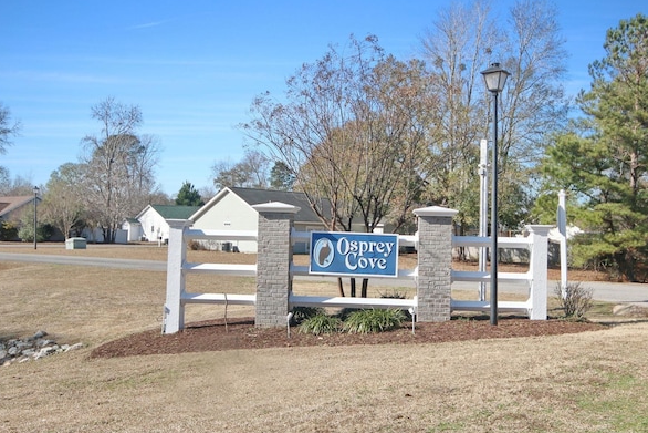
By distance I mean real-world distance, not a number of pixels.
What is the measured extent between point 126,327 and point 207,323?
2996mm

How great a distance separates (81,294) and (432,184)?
17.3 meters

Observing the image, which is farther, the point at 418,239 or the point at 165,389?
the point at 418,239

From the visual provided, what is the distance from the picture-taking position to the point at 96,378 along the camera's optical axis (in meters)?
7.74

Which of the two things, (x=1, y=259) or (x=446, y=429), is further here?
(x=1, y=259)

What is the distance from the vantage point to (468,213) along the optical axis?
33710 mm

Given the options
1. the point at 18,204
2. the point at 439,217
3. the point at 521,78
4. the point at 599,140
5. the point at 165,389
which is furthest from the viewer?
the point at 18,204

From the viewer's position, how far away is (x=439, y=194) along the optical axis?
3282 centimetres

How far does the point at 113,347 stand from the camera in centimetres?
951

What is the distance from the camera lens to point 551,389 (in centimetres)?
580

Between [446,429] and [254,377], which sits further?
[254,377]

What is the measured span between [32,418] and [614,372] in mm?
5678

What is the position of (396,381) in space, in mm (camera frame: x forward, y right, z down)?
(6371, 723, 1645)

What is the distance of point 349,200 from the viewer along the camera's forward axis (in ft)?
43.7

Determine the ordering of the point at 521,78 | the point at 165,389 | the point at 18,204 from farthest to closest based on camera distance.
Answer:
the point at 18,204, the point at 521,78, the point at 165,389

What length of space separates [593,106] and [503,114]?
8140 millimetres

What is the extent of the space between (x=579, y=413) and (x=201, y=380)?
4038 millimetres

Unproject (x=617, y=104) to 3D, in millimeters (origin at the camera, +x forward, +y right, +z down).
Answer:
(25511, 11720, -4459)

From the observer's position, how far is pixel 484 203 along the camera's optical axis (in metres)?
13.5

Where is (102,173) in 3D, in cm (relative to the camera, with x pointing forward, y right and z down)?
(6072, -2118, -412)

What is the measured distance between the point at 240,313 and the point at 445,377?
22.8 ft

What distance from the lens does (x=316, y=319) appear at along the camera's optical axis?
9674 mm

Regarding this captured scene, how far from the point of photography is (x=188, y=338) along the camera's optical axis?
973 centimetres
